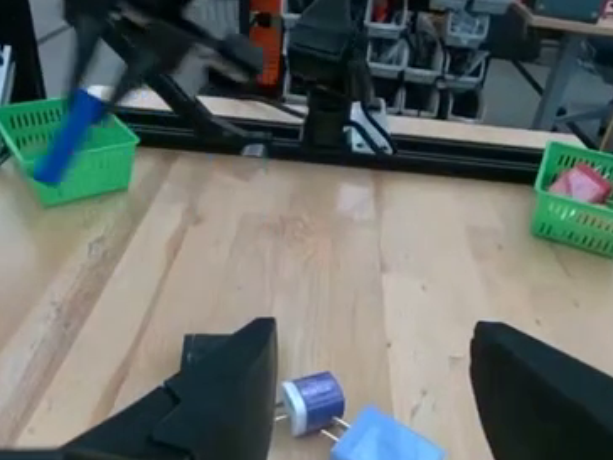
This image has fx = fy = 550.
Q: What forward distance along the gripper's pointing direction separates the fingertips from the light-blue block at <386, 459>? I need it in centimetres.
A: Something like 15.3 cm.
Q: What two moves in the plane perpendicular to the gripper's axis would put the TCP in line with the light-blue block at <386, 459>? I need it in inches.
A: Go 1.1 in to the right and 6.6 in down.
